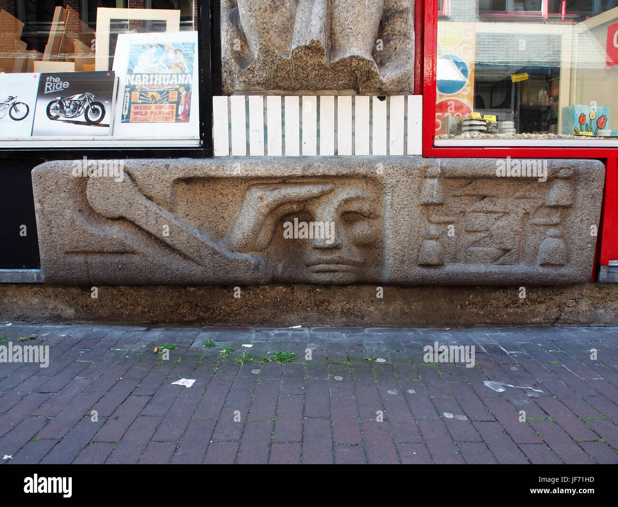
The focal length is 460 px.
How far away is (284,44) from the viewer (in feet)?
11.7

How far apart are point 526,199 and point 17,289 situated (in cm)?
444

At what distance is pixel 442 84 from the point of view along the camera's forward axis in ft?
13.4

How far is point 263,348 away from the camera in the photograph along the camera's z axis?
354cm

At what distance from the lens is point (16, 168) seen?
3.94 m

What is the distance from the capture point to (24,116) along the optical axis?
4102 mm

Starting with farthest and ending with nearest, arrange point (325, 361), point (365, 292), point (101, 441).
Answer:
1. point (365, 292)
2. point (325, 361)
3. point (101, 441)

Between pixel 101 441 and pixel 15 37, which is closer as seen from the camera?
pixel 101 441

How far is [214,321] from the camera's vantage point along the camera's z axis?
159 inches

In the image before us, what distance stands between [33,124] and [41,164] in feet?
1.86

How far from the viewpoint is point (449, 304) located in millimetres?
4020

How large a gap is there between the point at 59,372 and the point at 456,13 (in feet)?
14.2

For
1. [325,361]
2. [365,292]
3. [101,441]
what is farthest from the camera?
[365,292]

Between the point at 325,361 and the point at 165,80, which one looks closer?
the point at 325,361

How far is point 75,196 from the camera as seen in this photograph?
12.3 feet

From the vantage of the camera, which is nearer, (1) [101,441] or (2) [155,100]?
(1) [101,441]

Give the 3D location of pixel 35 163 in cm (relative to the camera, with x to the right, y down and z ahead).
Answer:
(-233, -77, 392)

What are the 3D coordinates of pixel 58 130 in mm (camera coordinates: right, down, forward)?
(-2205, -1081, 4043)

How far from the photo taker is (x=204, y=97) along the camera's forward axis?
3.83 meters

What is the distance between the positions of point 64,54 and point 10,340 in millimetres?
2656

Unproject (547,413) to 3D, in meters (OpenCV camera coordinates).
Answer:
(1.37, 0.92, 2.63)

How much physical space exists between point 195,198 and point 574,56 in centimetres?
371

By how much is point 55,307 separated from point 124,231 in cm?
102
